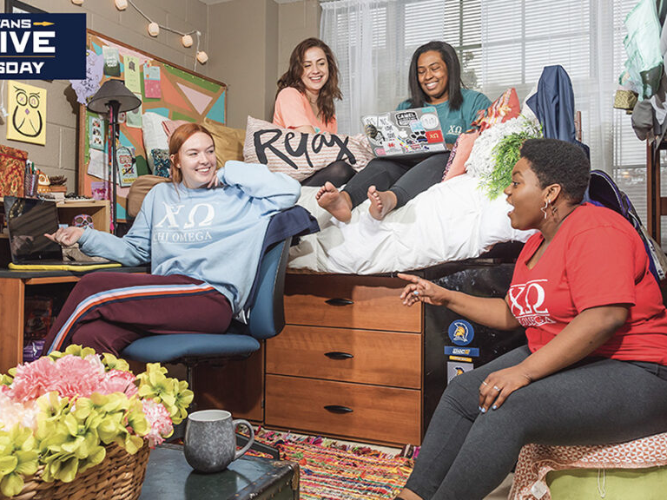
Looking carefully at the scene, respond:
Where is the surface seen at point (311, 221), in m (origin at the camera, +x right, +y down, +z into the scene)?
(-0.08, -0.10, 2.13)

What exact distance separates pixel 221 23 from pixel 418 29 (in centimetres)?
133

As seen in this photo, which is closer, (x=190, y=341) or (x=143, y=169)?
(x=190, y=341)

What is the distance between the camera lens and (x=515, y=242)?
215 cm

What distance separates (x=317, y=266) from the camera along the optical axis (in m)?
2.37

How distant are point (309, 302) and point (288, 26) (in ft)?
7.68

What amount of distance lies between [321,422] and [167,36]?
2.53 metres

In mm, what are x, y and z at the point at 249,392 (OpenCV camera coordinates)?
(-357, 609, 2538)

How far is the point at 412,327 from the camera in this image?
2262 millimetres

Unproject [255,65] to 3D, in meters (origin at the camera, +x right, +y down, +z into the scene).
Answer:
(-0.51, -1.21, 3.92)

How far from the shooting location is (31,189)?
2.42 metres

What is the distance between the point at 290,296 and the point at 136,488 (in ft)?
5.41

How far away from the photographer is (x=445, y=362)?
2.22 meters

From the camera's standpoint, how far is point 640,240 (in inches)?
52.5

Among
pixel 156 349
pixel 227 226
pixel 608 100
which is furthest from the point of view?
pixel 608 100

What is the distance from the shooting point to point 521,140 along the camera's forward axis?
205 centimetres

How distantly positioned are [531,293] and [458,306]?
0.96 ft

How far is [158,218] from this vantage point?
2.24 meters

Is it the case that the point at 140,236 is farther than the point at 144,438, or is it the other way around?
the point at 140,236

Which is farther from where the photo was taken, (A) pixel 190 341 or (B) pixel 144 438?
(A) pixel 190 341

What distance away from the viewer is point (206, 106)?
12.5ft

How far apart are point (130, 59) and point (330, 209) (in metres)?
1.67

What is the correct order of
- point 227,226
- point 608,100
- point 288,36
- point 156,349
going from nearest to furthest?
point 156,349, point 227,226, point 608,100, point 288,36
